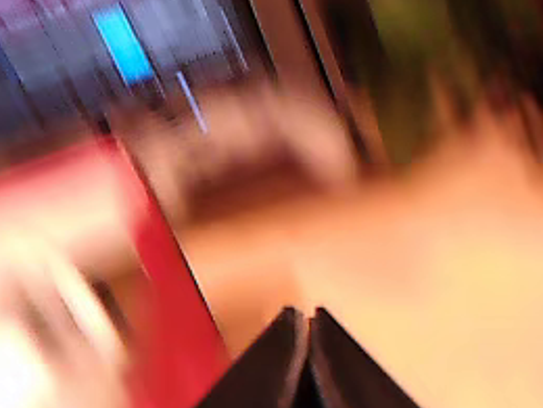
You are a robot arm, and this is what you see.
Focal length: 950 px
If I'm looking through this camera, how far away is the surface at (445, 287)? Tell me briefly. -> The depth is 18.9 inches.
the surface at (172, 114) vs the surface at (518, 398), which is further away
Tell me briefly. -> The surface at (172, 114), I'd say.
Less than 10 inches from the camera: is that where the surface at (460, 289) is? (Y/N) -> N
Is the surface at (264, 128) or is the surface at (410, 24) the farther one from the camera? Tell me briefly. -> The surface at (264, 128).
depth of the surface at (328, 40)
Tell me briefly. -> Estimated at 22.6 inches.
